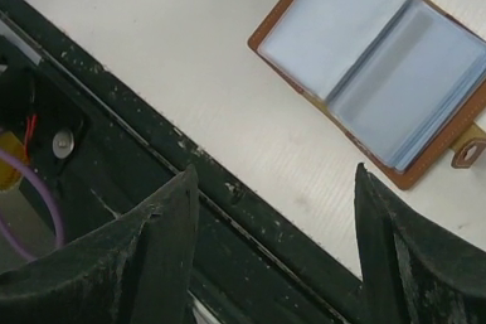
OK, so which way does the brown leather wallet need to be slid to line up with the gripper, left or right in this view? left
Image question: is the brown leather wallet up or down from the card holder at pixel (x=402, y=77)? down
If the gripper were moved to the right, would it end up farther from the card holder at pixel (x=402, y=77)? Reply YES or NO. NO
